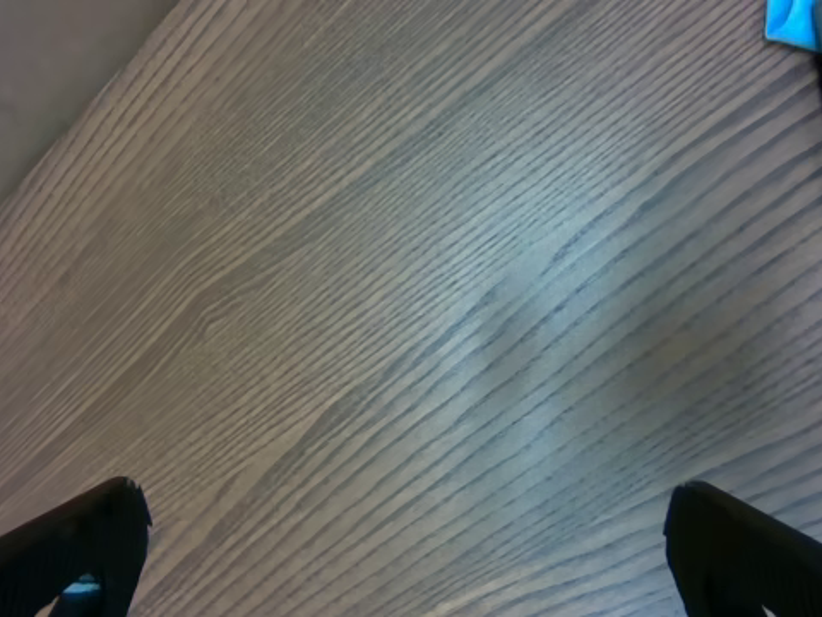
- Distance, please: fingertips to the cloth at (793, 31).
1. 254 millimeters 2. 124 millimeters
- 1.
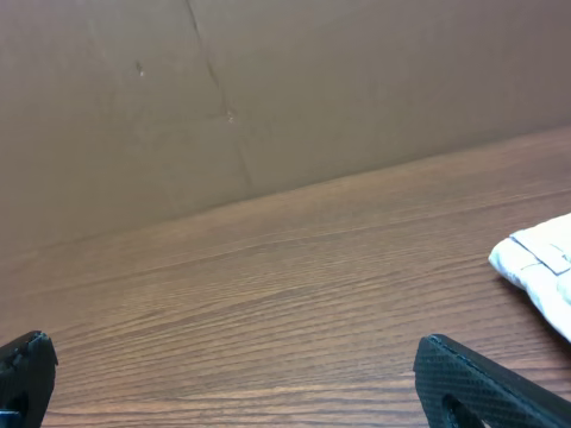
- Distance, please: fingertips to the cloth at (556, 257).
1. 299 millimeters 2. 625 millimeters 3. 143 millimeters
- 1.
